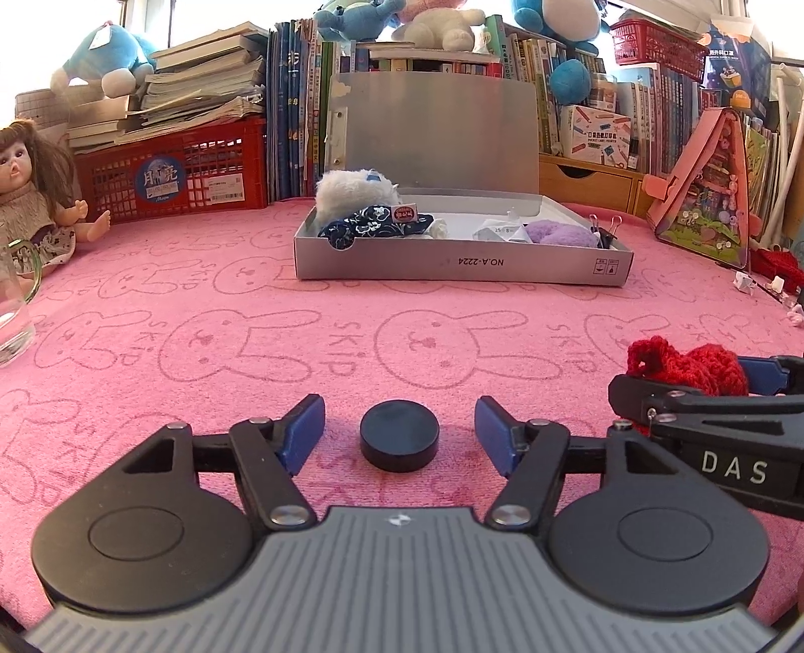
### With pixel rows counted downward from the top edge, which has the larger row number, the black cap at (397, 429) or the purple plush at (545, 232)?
The black cap.

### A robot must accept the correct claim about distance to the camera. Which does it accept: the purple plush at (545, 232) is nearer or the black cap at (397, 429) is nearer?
The black cap is nearer.

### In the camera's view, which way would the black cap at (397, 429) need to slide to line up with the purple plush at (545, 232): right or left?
Right.

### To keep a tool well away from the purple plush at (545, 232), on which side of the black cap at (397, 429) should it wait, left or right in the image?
Left.

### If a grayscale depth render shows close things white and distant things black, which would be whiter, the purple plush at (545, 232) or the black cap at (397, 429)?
The black cap.

